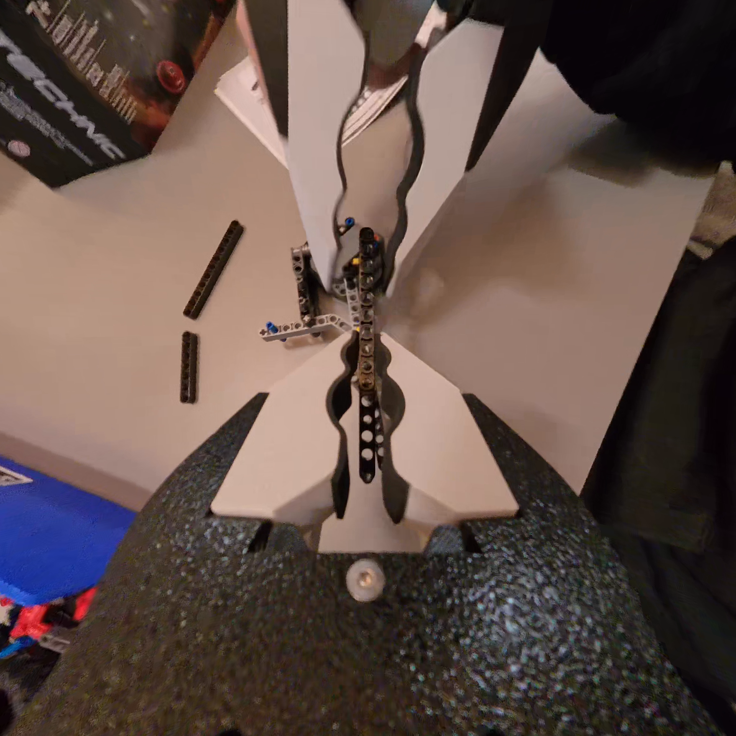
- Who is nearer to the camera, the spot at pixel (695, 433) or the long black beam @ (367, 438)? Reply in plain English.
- The long black beam @ (367, 438).
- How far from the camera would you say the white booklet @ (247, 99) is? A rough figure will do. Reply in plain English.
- About 11 inches from the camera.
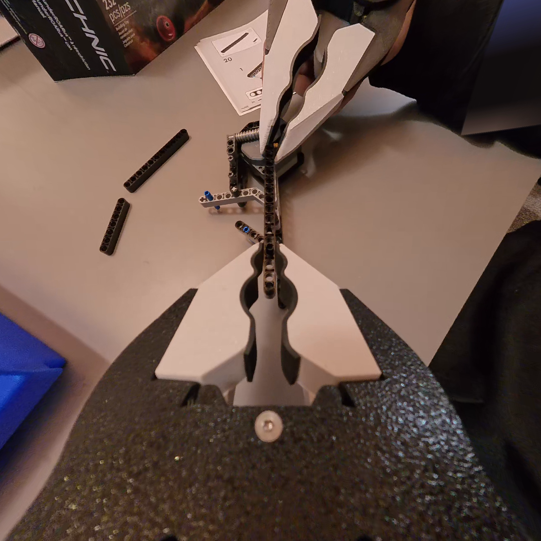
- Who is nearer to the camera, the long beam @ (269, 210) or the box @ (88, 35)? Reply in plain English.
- The long beam.
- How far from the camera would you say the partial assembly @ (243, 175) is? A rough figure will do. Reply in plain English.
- About 8 inches from the camera.
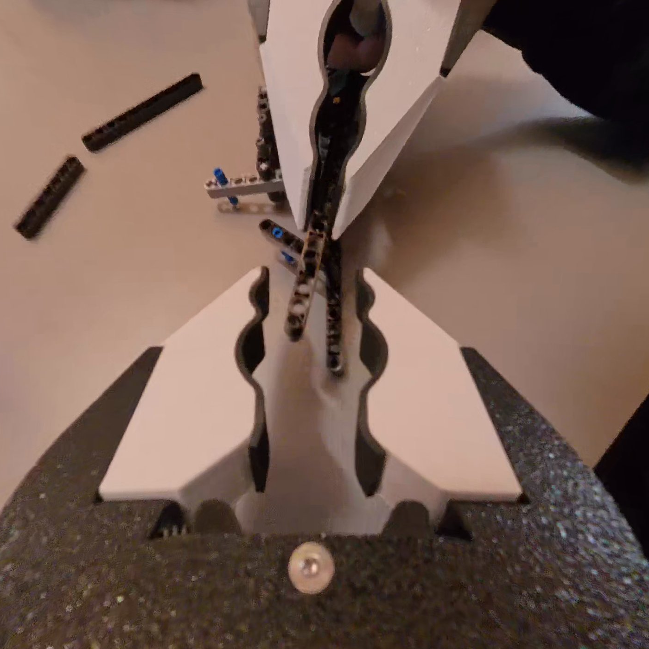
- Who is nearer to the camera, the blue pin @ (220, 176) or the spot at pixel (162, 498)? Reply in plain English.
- The spot at pixel (162, 498).
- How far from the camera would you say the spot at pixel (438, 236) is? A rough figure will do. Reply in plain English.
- About 8 inches from the camera.
